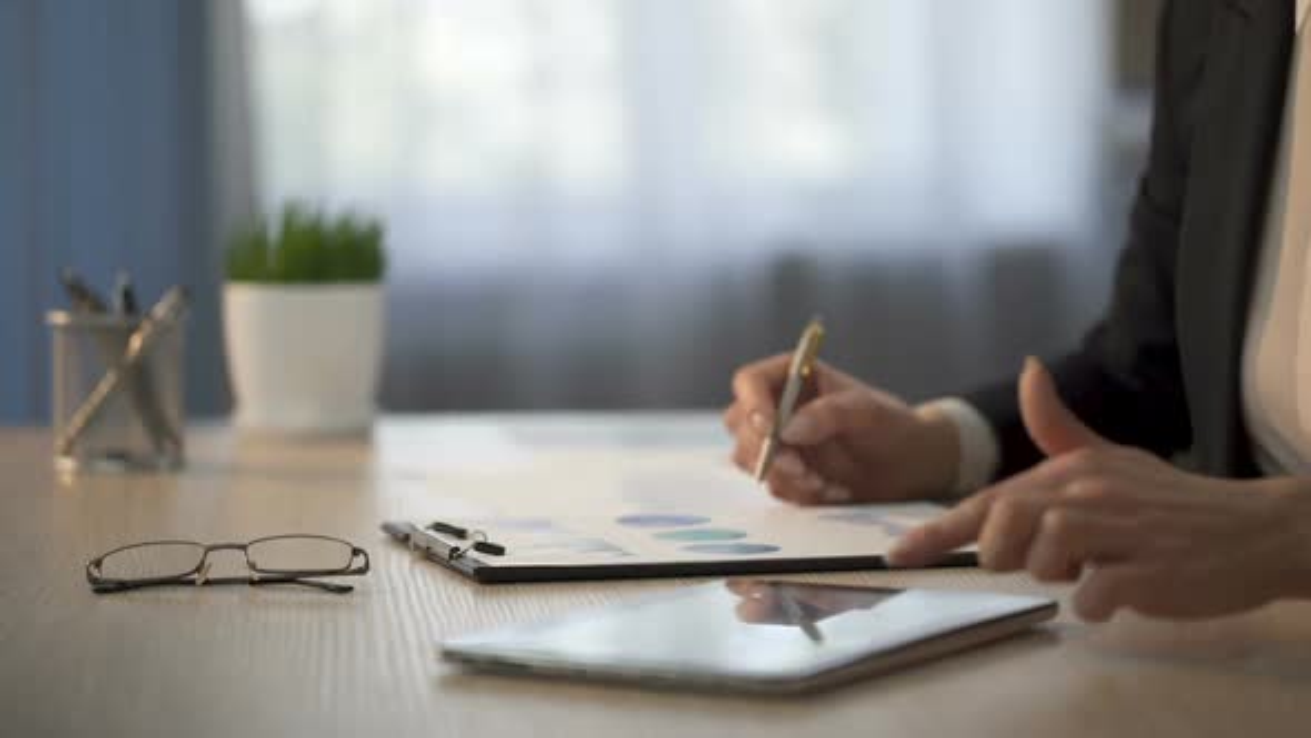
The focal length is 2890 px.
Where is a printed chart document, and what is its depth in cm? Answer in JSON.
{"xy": [638, 519], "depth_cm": 150.4}
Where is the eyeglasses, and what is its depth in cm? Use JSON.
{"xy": [256, 554], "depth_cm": 139.8}
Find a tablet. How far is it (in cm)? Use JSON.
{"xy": [754, 634], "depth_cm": 113.7}
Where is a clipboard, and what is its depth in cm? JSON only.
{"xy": [641, 565], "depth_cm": 132.7}
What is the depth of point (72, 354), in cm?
183.4
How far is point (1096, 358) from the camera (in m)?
1.892
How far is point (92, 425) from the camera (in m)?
1.834
